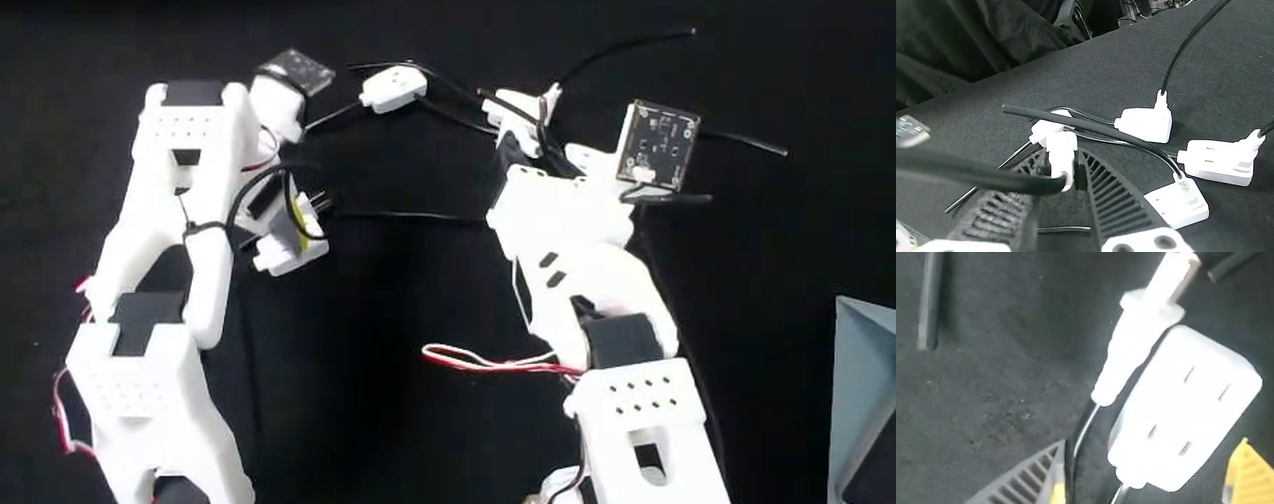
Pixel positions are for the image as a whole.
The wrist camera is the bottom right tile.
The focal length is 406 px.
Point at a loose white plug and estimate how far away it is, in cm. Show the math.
Location: (1138, 338)
Endpoints: (1103, 366), (1195, 254)
Size in pixels = sqrt((1195 - 1103)**2 + (366 - 254)**2) = 145 px
Physical size ~ 4.3 cm
Depth = focal length * physical size / size in pixels = 406 * 4.3 / 145 = 12.0 cm
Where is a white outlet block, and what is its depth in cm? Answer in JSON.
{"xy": [1182, 407], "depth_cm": 11.9}
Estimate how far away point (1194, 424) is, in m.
0.121
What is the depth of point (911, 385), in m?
0.140
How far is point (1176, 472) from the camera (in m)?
0.131
